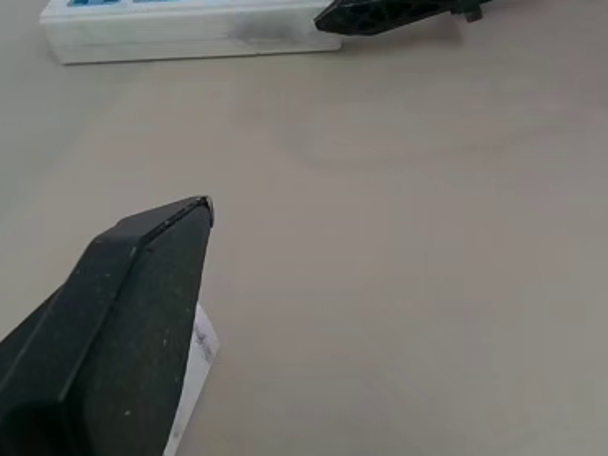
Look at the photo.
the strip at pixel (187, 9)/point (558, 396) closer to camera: Point (558, 396).
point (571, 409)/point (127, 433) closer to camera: Point (127, 433).
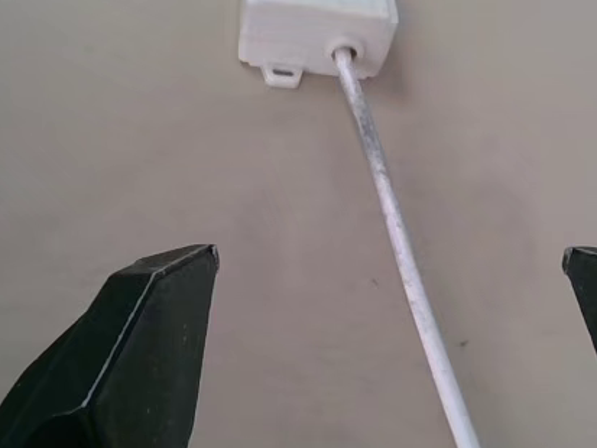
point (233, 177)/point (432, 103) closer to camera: Point (233, 177).
